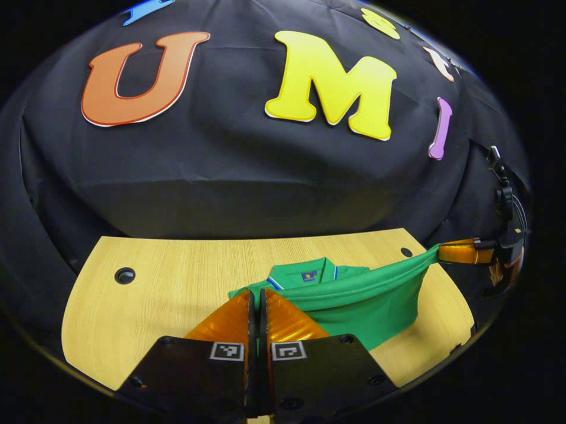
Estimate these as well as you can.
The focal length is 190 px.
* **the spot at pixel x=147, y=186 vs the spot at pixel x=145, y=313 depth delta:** 9.8 cm
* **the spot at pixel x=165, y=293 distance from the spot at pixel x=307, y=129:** 47.8 cm
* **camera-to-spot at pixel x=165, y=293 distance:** 28.1 cm
